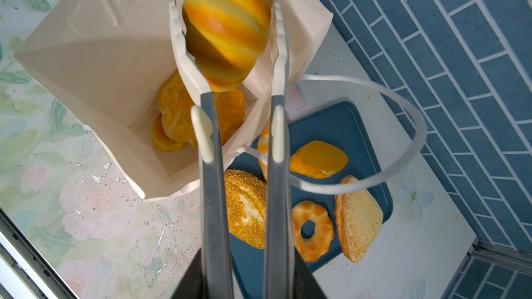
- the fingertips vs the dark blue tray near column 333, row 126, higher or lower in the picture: lower
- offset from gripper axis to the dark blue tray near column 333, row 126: 211mm right / 112mm down
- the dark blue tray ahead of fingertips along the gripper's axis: 380mm
